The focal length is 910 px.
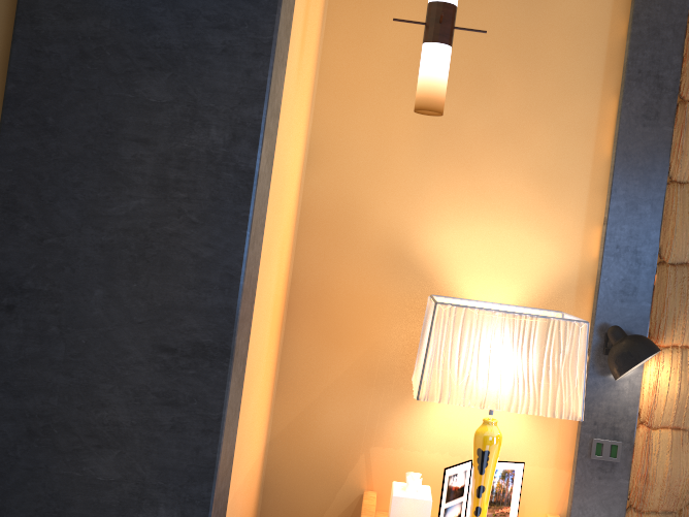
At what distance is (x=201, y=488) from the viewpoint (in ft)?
6.85

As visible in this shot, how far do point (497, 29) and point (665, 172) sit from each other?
0.80 metres

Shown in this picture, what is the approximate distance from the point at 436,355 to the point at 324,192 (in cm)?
87

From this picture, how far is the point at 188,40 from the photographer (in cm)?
207

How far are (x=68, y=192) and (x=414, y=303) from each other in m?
1.52

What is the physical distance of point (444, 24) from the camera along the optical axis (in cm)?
258

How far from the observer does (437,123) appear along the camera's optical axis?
129 inches

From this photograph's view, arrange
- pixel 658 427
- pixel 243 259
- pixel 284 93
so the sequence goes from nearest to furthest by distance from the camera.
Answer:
pixel 243 259
pixel 284 93
pixel 658 427

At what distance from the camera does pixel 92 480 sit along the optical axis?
2.10m

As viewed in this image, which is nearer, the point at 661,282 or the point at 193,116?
the point at 193,116

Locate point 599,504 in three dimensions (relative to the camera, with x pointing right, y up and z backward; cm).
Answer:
(91, -87, -322)

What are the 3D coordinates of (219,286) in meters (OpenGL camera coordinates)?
(-0.28, -0.06, -2.08)

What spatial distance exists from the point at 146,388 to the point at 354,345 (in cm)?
131

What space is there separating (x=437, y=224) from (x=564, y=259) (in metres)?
0.48

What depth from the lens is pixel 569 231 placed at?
10.7ft

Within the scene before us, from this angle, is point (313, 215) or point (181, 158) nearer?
point (181, 158)

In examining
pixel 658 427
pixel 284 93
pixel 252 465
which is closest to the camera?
pixel 284 93

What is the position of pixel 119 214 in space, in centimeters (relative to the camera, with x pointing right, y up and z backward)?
(-50, 10, -209)

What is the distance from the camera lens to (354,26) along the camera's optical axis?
130 inches

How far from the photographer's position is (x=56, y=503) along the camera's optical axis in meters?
2.10

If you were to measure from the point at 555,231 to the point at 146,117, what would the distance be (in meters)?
1.70

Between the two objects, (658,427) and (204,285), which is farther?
(658,427)

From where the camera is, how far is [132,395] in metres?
2.09
